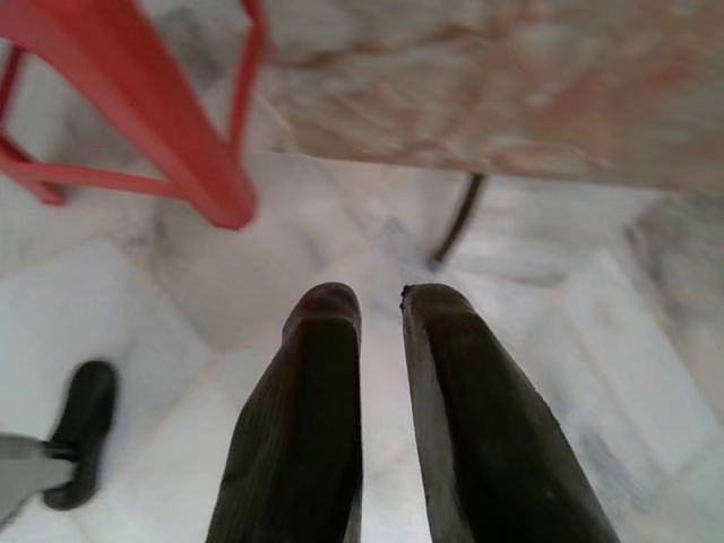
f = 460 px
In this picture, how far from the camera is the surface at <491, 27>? The surface at <491, 27> has a depth from the camera of 27.9cm.
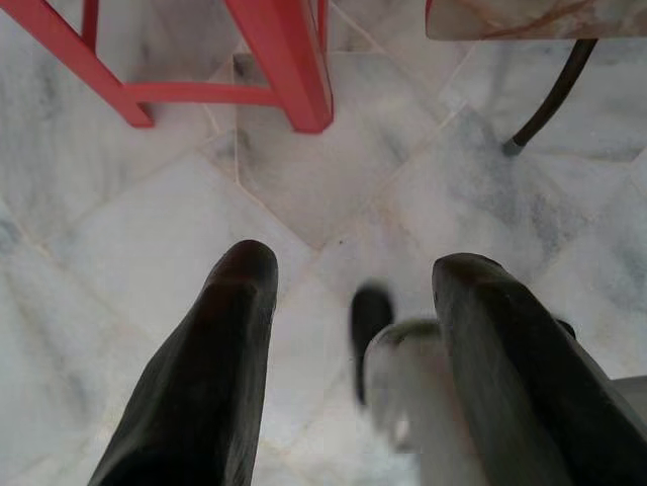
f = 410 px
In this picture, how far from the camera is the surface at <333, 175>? The surface at <333, 175> has a depth from the camera of 64.3cm.
